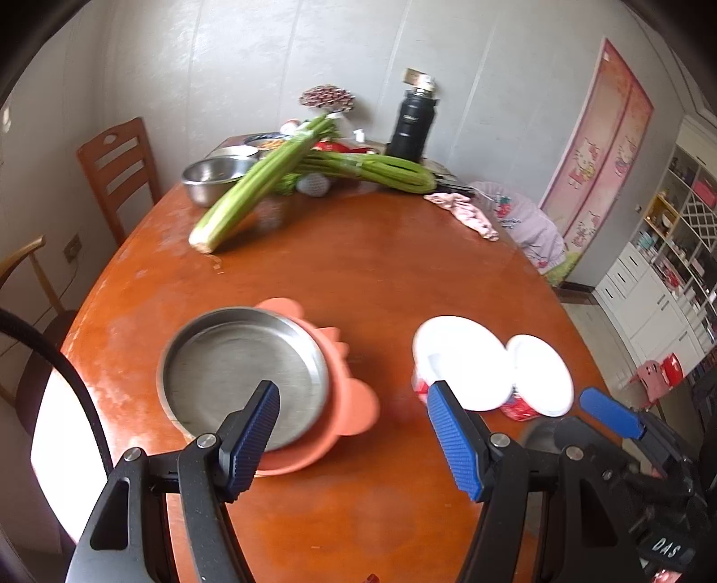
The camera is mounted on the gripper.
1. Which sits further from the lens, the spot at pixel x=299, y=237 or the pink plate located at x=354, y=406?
The spot at pixel x=299, y=237
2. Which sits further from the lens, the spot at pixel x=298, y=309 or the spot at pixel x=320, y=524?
The spot at pixel x=298, y=309
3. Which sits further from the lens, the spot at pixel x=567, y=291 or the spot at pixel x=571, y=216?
The spot at pixel x=567, y=291
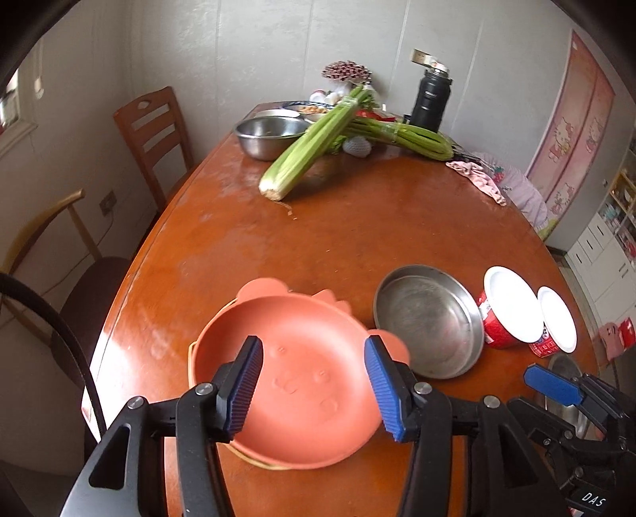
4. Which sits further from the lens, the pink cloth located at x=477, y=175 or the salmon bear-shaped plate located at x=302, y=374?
The pink cloth
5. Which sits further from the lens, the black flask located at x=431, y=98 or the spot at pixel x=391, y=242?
The black flask located at x=431, y=98
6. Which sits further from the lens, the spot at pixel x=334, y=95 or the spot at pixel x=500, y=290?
The spot at pixel x=334, y=95
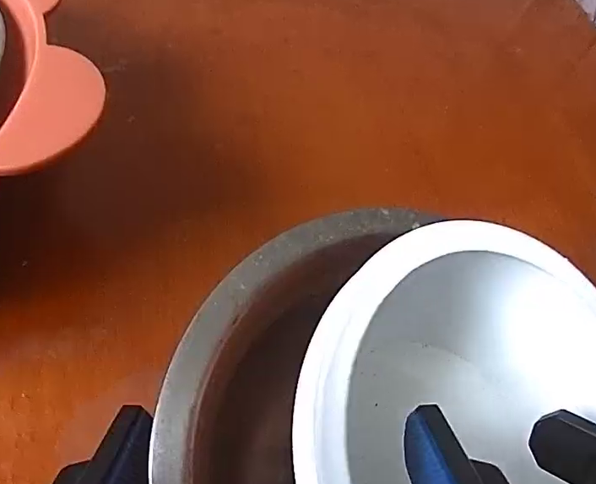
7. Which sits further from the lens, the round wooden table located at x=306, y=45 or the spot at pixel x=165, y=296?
The round wooden table located at x=306, y=45
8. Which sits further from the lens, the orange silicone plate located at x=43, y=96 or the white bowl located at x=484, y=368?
The white bowl
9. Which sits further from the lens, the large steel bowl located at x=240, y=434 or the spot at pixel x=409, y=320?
The spot at pixel x=409, y=320
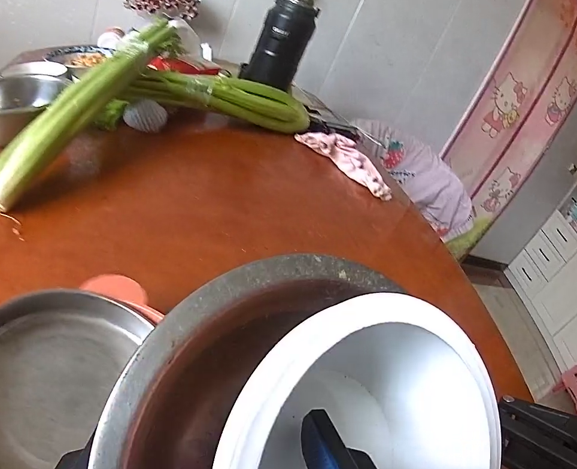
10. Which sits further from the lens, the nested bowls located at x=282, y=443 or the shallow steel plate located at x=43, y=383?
The shallow steel plate
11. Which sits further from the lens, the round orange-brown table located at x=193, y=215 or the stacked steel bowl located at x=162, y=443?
The round orange-brown table
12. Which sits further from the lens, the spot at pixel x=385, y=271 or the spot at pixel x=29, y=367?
The spot at pixel x=385, y=271
